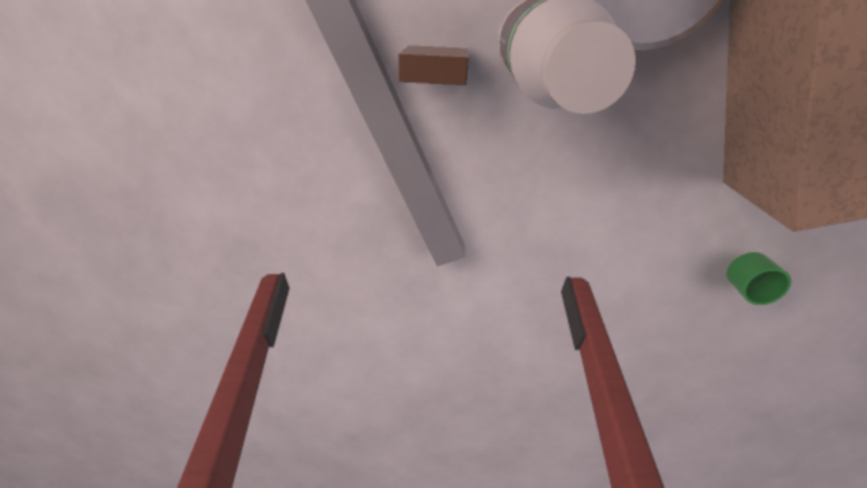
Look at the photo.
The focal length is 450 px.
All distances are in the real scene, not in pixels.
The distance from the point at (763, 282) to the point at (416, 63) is 31.0 centimeters.
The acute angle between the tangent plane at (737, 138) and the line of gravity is 0°.
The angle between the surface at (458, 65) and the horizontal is 1°.
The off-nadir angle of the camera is 29°.
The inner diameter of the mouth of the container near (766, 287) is 2.8 centimeters.
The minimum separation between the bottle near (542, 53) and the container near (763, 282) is 20.4 centimeters.
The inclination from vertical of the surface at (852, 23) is 90°.
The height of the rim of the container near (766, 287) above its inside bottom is 2.2 centimeters.
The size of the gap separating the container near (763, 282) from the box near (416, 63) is 24.7 centimeters.
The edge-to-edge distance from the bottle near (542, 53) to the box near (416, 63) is 1.9 centimeters.
